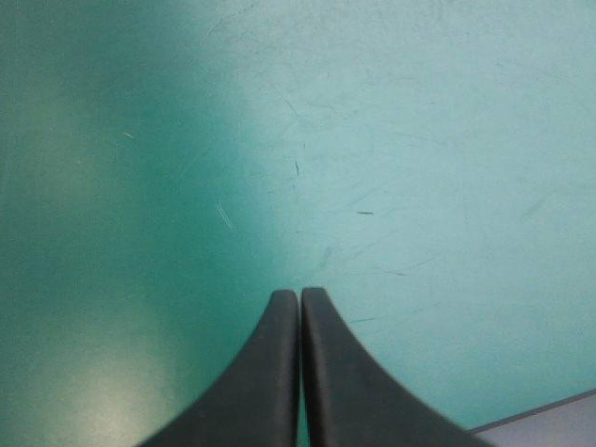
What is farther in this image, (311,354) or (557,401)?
(557,401)

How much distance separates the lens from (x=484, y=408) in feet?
0.851

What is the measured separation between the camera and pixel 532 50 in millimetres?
307

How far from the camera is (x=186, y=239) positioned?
0.930 ft

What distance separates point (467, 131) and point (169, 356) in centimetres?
22.6

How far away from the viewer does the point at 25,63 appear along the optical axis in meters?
0.314

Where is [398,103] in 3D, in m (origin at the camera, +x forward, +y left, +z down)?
(0.301, -0.066, -0.079)

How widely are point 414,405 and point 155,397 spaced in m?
0.228

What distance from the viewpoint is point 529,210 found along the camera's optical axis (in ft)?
0.925

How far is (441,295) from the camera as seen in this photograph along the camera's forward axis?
0.272m

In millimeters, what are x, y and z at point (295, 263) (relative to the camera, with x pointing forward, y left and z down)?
(278, 2, 24)

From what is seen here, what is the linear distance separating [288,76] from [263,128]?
0.041 metres

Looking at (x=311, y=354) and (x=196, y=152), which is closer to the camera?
(x=311, y=354)

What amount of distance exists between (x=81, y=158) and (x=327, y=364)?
26.7 cm

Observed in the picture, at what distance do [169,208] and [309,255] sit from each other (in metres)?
0.091

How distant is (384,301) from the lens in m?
0.272

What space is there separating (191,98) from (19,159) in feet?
0.380

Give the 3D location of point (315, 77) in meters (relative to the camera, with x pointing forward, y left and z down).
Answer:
(0.307, -0.012, -0.098)

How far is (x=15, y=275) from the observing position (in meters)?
0.281

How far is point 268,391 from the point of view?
7.4 cm
